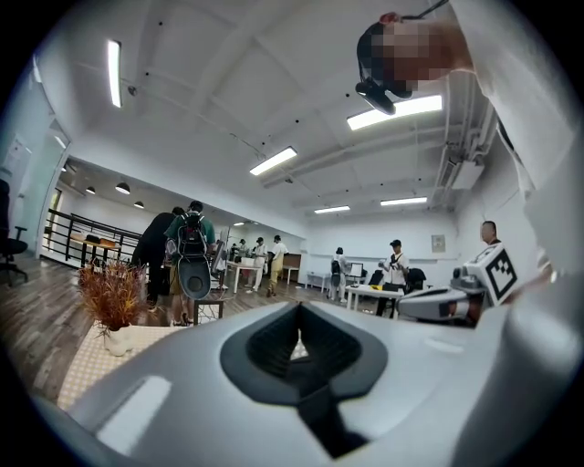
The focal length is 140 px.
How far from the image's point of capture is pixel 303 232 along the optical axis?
562.6 cm

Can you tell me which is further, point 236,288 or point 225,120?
point 236,288

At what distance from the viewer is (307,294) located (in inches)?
158.49

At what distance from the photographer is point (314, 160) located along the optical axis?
9.585 ft

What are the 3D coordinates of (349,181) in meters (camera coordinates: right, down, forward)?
(1.512, -1.409, 3.514)

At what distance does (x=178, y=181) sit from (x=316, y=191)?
3.768 meters

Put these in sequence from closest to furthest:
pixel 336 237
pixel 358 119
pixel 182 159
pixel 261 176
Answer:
pixel 358 119 < pixel 182 159 < pixel 261 176 < pixel 336 237

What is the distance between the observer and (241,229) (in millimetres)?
6008

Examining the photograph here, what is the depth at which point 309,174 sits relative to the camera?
11.596ft

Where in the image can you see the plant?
[112, 296]

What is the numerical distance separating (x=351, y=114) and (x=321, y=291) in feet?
16.138

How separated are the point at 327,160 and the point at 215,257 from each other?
333.6 cm

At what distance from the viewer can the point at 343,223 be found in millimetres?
5017

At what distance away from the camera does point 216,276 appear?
4064 mm

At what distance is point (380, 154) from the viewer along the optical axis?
7.882 ft

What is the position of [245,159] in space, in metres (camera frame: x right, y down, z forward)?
(-1.282, -1.974, 3.302)

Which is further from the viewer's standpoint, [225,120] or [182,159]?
[182,159]

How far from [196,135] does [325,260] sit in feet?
18.196
